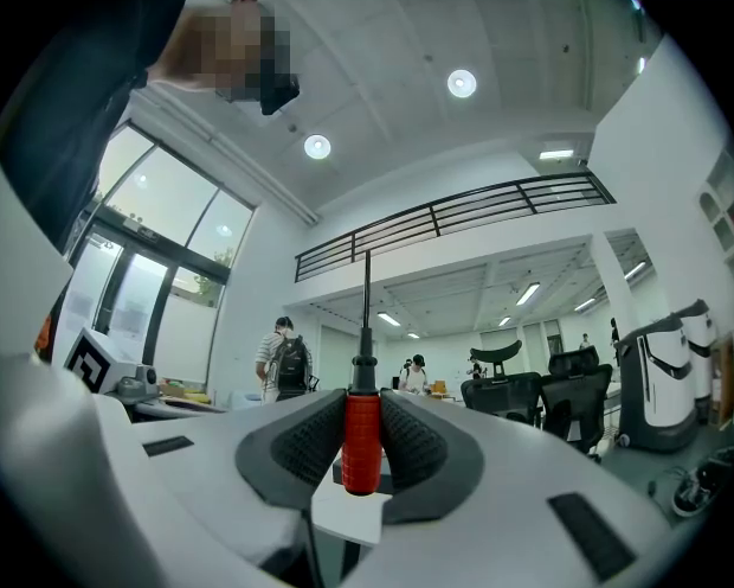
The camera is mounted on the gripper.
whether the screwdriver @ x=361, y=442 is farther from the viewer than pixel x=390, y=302 no
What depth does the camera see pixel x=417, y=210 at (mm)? 2807 mm
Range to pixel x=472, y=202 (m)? 2.356 m
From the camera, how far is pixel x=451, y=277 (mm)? 2886 mm
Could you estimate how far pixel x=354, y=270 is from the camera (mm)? 2814 mm
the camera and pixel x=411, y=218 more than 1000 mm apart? yes
